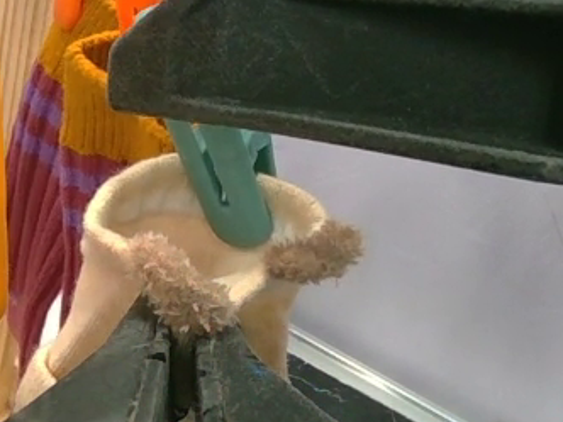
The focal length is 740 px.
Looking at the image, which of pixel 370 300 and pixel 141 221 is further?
pixel 370 300

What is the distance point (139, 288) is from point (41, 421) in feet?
0.157

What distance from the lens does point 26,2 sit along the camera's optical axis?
362 mm

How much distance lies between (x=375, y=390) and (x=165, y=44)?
598 mm

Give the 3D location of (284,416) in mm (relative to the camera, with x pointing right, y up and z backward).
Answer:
(0, -24, -85)

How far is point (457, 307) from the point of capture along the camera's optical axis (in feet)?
2.200

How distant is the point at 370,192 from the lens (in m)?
0.667

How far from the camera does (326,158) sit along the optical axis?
67.3 centimetres

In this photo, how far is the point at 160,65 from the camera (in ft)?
0.419

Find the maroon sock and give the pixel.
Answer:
(44, 175)

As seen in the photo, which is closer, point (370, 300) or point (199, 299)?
point (199, 299)

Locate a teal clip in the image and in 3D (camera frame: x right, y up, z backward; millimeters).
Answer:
(228, 180), at (-11, 6, -148)

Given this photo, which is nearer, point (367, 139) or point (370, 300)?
point (367, 139)

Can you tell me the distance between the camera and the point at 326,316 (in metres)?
0.733

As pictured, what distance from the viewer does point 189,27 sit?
0.124 m

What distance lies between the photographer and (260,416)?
3.31 inches

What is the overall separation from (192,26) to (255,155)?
0.039 m

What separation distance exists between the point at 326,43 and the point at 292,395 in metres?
0.058

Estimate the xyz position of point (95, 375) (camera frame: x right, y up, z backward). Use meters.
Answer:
(-0.025, -0.022, -0.095)
